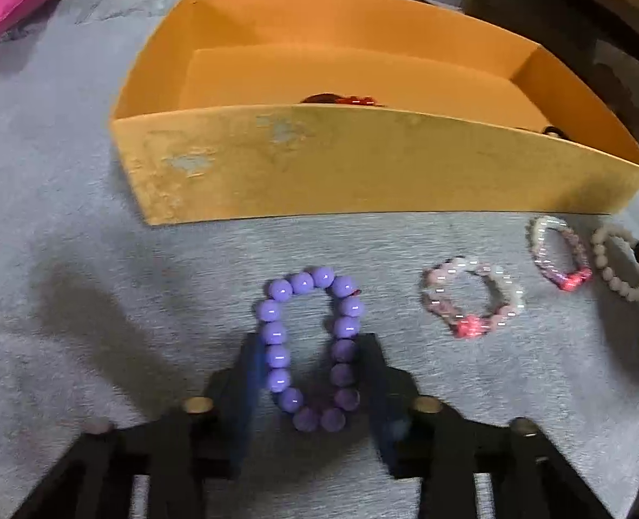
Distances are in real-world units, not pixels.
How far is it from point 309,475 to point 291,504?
13 millimetres

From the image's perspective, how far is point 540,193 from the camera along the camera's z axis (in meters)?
0.162

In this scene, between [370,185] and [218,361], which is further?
[370,185]

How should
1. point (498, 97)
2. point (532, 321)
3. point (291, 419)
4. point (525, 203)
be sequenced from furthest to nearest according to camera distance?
point (498, 97) → point (525, 203) → point (532, 321) → point (291, 419)

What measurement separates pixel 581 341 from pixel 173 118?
0.726 ft

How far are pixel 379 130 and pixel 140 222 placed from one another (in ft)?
0.390

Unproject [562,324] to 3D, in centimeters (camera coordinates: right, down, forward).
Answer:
(13.3, 3.6, 14.3)

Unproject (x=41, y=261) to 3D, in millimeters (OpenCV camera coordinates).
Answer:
(-143, 1, 127)

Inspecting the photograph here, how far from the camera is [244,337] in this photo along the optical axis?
12.5cm

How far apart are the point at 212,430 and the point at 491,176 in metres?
0.158

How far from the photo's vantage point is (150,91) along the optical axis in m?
0.133

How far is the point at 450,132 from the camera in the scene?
118 millimetres

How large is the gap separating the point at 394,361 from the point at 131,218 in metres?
0.140

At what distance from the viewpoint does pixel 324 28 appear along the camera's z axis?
0.782 ft

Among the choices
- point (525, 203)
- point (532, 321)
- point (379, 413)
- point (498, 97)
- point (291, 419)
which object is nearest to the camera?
point (379, 413)

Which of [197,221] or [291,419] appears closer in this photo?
[291,419]

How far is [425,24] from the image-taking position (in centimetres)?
24.0

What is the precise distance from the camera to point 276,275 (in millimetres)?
140

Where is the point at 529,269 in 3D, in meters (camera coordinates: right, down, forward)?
(0.116, 0.006, 0.157)

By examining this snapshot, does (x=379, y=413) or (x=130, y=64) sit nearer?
(x=379, y=413)

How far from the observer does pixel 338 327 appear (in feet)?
0.417

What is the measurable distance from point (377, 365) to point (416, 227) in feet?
0.275

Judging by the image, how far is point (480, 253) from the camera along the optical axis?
158mm
